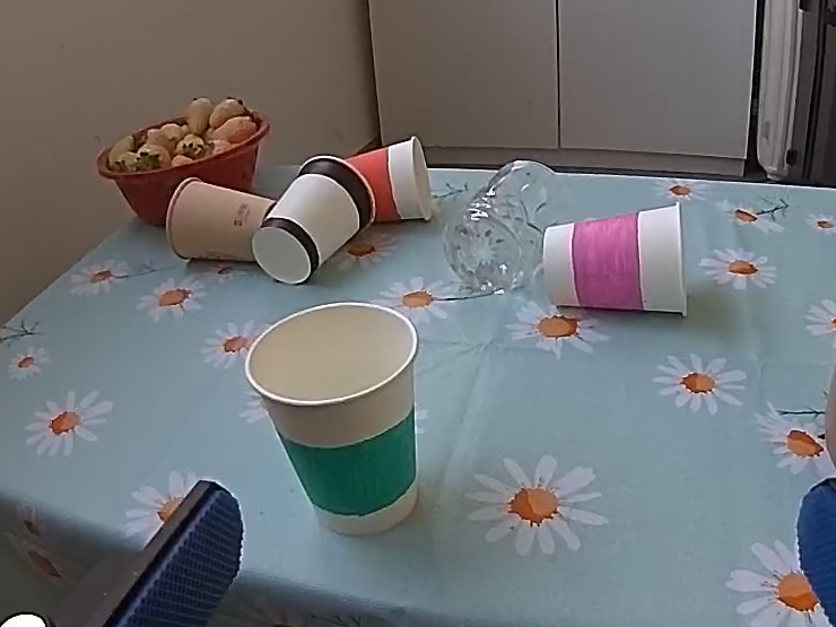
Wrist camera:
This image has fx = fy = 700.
Query: If the picture were mirrored horizontally, on which side of the red cup at [400, 180] would the pink-banded cup at [619, 262] show up, right or left?
Result: left
Query: If a horizontal line sweeps down the photo from its top edge, which would it touch first, the green-banded paper cup at [344, 411] or the tan cup at [210, 223]?
Result: the tan cup
Query: A robot ignoring depth compares the image sizes of the black-banded white cup at [312, 225] and the green-banded paper cup at [344, 411]. Would it underestimate or overestimate the true size of the black-banded white cup at [312, 225] relative to the green-banded paper cup at [344, 411]?
Result: underestimate
Query: If the arm must approach the pink-banded cup at [619, 262] from the side without crossing over the green-banded paper cup at [344, 411] in the image, should it come from the left or right?
Result: right
Query: If an editor dragged the two together until they overlapped, respecting occlusion by depth, which of the green-banded paper cup at [344, 411] or the pink-banded cup at [619, 262] would stay fully visible?
Result: the green-banded paper cup
Query: If a robot correctly reported which side of the tan cup at [210, 223] the green-banded paper cup at [344, 411] is on, what did it report, right or left?
Result: right
